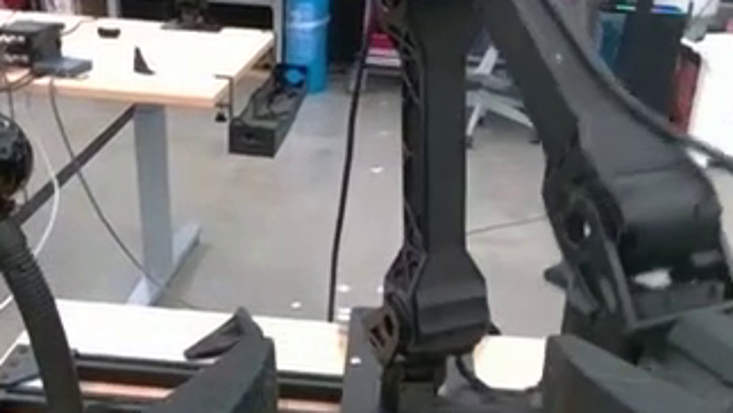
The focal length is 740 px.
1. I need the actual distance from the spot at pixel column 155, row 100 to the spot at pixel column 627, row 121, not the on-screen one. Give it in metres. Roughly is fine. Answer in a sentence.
I'd say 1.5 meters.
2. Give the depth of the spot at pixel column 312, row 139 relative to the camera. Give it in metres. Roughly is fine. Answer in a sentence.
The depth is 3.7 meters.
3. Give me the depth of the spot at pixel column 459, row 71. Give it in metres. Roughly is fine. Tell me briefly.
Roughly 0.5 meters.
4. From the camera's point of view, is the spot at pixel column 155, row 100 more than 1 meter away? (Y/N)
Y
